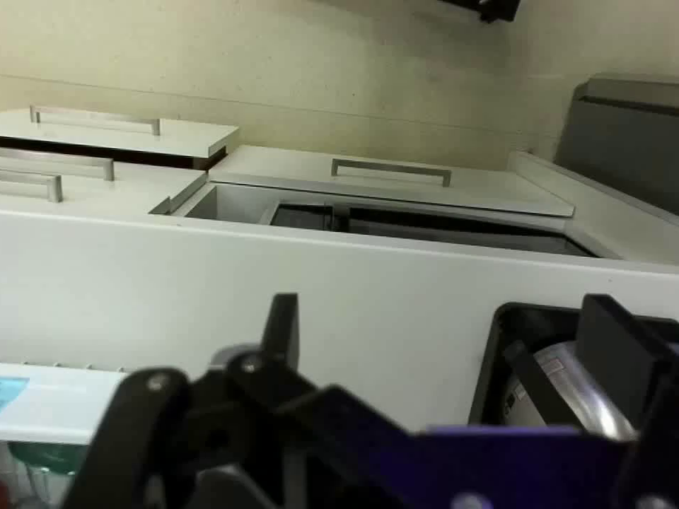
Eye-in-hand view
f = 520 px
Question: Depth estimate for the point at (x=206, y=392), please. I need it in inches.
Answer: 4.5

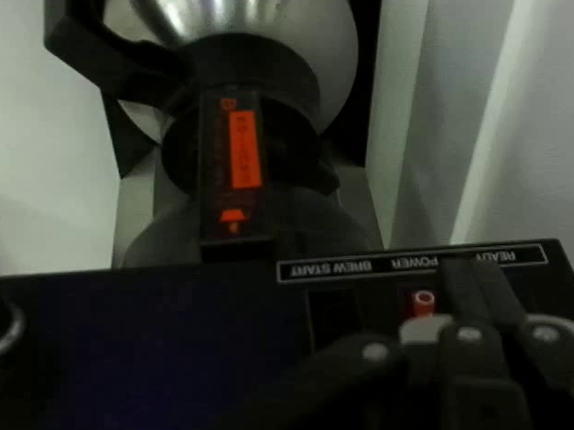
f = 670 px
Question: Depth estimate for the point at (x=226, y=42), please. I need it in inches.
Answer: 16.0

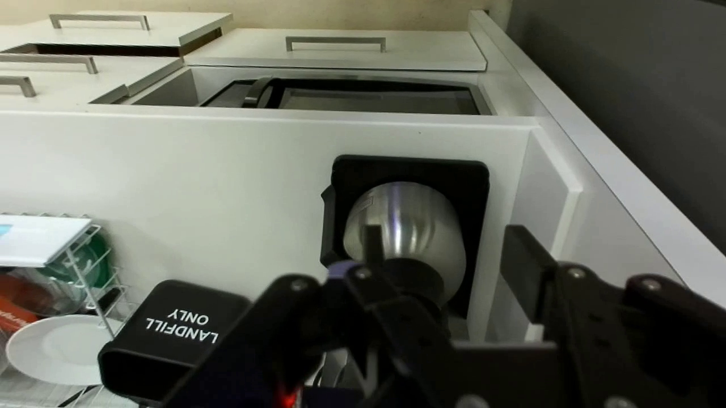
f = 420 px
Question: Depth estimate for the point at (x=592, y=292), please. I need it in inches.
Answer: 4.5

